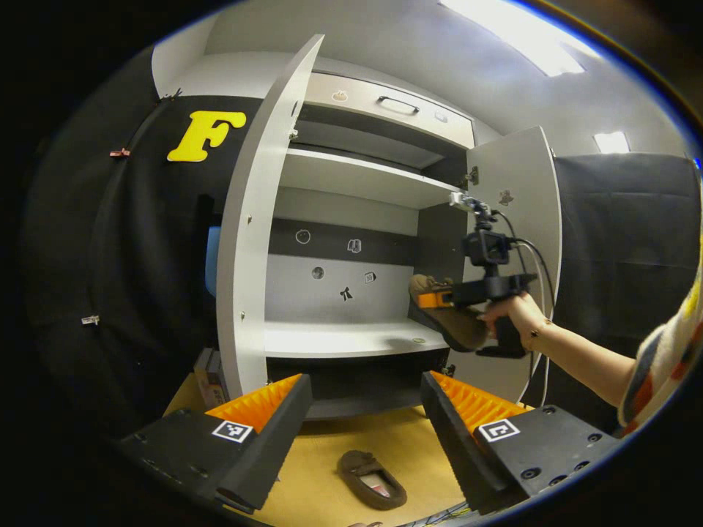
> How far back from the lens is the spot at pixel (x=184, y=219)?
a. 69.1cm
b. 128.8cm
a.
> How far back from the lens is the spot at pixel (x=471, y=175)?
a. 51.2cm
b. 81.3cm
a.
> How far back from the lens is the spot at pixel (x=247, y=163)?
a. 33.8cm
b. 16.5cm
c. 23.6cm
b.
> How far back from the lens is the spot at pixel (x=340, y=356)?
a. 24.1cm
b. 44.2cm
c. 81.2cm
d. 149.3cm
b.
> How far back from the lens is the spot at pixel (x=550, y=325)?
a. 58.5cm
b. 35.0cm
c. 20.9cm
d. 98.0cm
c.
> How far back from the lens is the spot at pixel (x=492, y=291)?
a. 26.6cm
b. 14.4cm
a.
